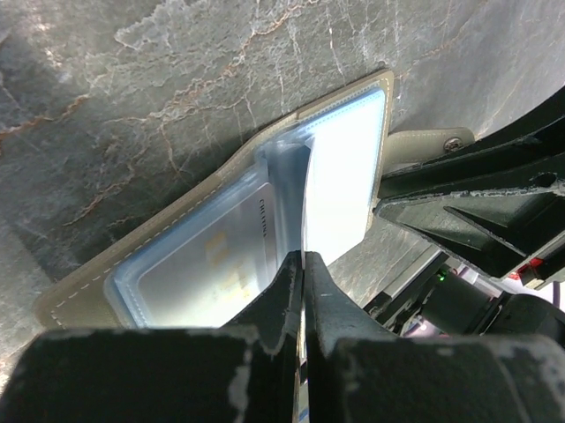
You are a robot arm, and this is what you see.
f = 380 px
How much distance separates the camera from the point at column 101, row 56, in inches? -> 3.6 in
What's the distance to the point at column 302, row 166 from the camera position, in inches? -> 5.8 in
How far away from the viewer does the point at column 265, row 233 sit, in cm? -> 15.8 cm
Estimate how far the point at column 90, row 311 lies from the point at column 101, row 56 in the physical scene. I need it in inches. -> 3.0 in
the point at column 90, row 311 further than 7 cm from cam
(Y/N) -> Y
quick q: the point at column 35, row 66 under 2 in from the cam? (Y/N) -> N
